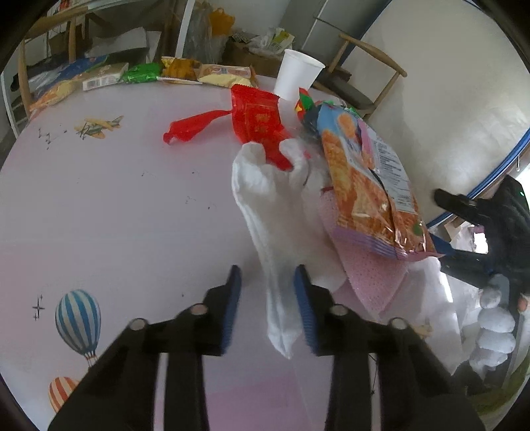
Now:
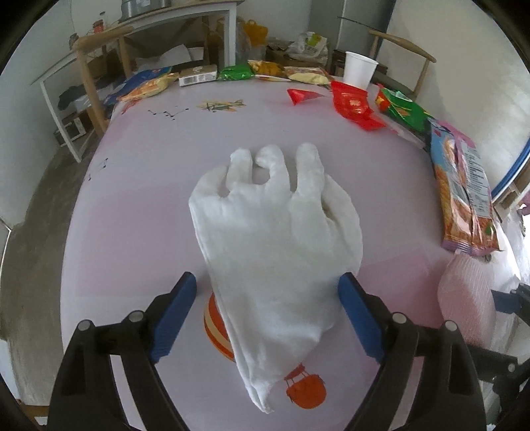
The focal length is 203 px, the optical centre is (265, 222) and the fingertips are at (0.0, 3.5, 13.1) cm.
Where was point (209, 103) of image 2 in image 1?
[88, 123]
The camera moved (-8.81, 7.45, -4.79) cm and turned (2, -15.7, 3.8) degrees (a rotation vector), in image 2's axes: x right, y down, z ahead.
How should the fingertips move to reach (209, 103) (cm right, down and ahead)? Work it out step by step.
In image 1: (88, 123)
Lens distortion: too large to triangulate
Estimated depth ≈ 25.3 cm
Right of the camera ≈ -8.1 cm
Down from the camera ≈ -17.3 cm
Offset = (right, down, depth) − fingertips = (-8.1, -17.3, 25.3) − (0.0, 3.5, 13.1) = (-8.1, -20.8, 12.2) cm
Between the fingers? no
